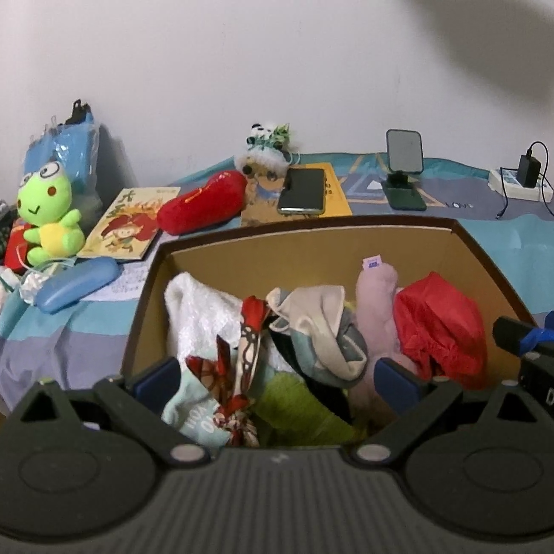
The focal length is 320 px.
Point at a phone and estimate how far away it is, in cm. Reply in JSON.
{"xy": [302, 190], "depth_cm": 53.1}
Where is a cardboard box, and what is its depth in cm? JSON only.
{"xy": [486, 260], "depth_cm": 25.2}
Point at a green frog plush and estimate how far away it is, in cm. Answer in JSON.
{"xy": [49, 213], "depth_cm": 42.5}
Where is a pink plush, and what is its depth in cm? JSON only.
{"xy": [375, 307], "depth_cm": 27.0}
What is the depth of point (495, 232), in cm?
43.9
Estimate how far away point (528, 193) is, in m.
0.51
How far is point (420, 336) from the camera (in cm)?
24.1
